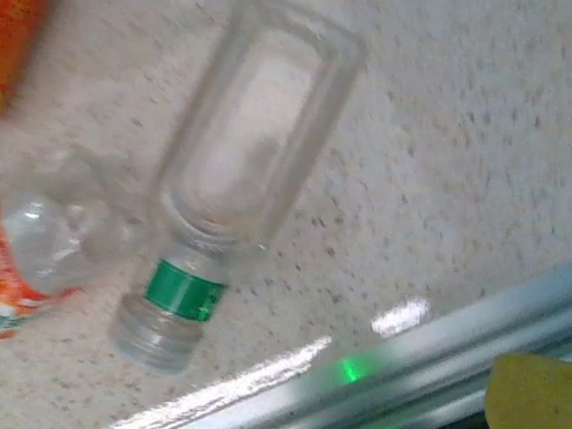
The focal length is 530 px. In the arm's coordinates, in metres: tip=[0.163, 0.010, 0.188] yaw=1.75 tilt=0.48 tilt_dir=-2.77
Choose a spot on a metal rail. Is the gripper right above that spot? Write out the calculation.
Metal rail: at (431, 383)
Spot straight below the gripper: (256, 260)
Error right in the picture ~ 0.086 m
Error up in the picture ~ -0.061 m
Picture right, in the arm's axes = (cos(yaw), sin(yaw)) = (cos(1.75), sin(1.75)) = (-0.178, 0.984)
Picture up, in the arm's axes = (-sin(yaw), cos(yaw)) = (-0.984, -0.178)
Move = error right * picture right + error up * picture up = 0.086 * (-0.178, 0.984) + (-0.061) * (-0.984, -0.178) = (0.045, 0.095) m
New position = tip + move = (0.163, 0.010) + (0.045, 0.095) = (0.208, 0.105) m
Length of the move = sqrt(0.045**2 + 0.095**2) = 0.105 m
Lined up (within 0.02 m)? 0.105 >= 0.02, so no
